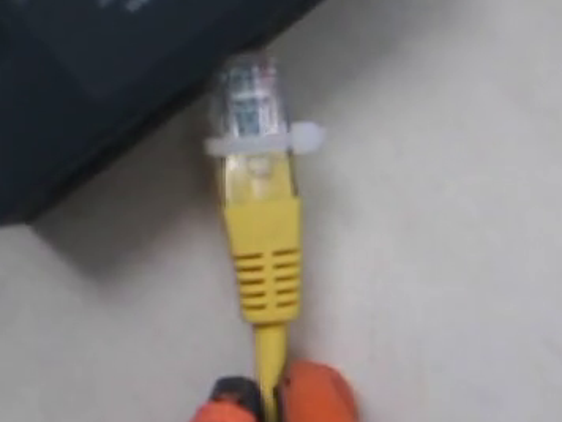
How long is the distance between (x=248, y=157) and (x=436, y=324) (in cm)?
5.1

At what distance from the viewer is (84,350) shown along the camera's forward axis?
13.0cm

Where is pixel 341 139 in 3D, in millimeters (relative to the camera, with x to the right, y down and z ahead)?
(11, -13, 139)

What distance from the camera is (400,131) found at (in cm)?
14.1

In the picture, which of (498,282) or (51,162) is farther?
(498,282)

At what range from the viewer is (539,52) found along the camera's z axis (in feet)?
0.479

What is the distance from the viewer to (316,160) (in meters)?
0.138

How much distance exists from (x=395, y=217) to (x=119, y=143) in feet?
0.177

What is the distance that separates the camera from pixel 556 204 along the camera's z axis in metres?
0.145

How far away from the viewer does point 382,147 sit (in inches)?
5.52

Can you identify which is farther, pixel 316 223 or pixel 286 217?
pixel 316 223

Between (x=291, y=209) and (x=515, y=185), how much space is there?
0.051m

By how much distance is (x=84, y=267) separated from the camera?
0.427 ft

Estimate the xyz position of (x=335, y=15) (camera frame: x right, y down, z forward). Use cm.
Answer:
(1.0, -3.5, 13.9)

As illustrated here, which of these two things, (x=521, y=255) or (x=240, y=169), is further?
(x=521, y=255)

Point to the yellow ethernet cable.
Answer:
(261, 275)

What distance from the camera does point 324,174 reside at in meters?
0.138
